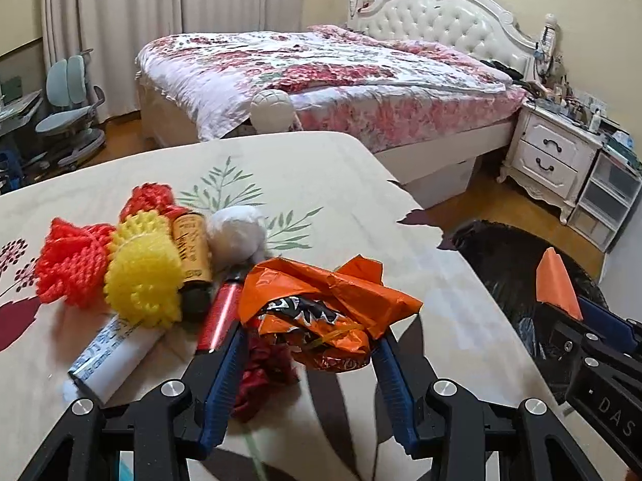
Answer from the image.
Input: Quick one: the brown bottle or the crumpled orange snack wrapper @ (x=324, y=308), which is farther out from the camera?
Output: the brown bottle
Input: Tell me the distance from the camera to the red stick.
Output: ~17.3 centimetres
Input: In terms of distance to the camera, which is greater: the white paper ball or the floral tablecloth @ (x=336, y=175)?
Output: the floral tablecloth
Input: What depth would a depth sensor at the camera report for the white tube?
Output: ~14.2 centimetres
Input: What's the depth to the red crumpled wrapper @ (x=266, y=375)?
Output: ~15.3 centimetres
